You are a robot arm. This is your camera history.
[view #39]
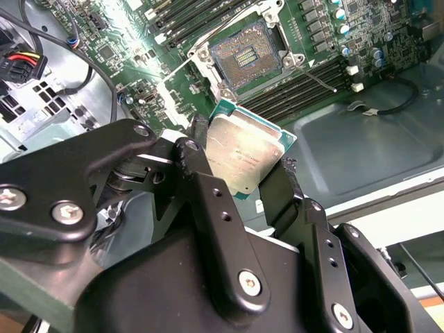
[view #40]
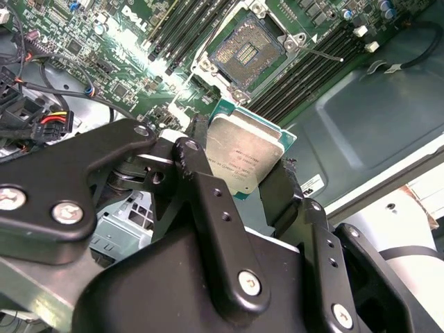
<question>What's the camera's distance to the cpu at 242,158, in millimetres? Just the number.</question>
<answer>147</answer>
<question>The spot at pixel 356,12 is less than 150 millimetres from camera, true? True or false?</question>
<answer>False</answer>
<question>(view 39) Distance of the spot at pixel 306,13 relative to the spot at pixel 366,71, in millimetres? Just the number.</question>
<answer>89</answer>
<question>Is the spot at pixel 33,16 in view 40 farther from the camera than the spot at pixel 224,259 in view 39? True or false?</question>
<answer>True</answer>
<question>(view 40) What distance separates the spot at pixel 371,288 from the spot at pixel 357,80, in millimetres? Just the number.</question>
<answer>237</answer>
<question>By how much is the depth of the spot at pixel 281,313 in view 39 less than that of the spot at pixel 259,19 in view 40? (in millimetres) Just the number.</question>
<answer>185</answer>
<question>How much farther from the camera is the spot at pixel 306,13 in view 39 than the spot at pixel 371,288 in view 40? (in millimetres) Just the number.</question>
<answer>156</answer>
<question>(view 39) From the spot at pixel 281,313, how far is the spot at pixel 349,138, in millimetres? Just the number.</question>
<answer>225</answer>
